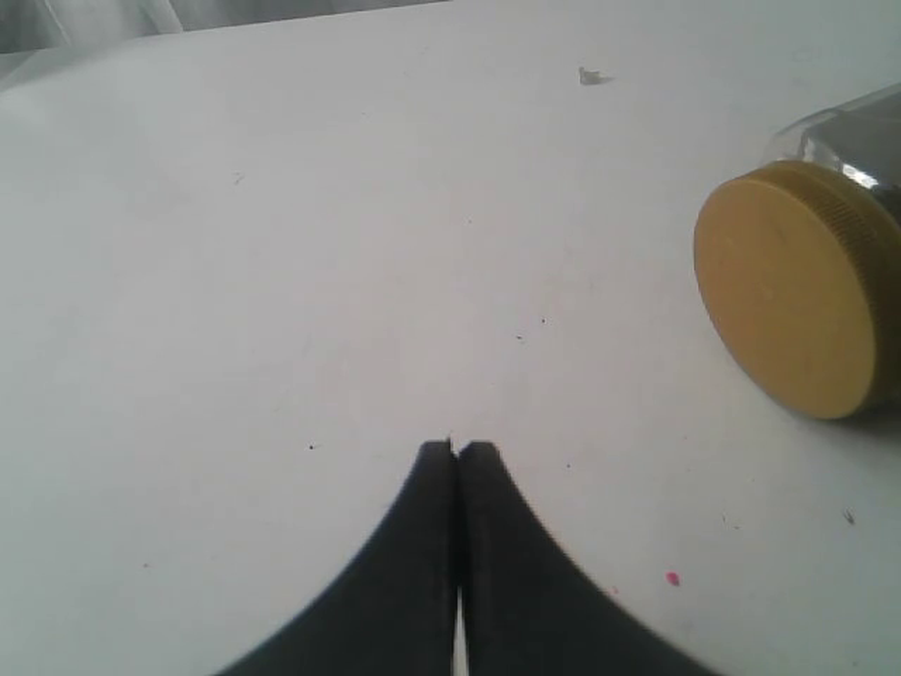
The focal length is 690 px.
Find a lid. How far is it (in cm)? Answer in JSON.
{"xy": [796, 247], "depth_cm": 22.5}
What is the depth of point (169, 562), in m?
0.258
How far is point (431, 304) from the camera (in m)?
0.345
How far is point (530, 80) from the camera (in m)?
0.518
